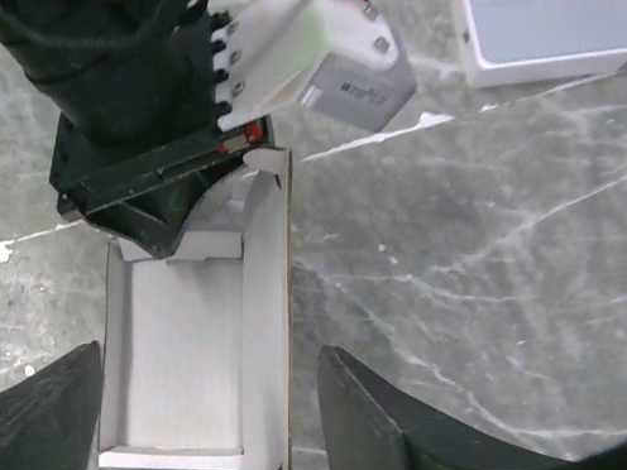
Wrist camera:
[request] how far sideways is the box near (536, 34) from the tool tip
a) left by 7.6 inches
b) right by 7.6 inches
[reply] b
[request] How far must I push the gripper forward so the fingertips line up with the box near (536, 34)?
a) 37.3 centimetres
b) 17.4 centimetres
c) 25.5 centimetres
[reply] c
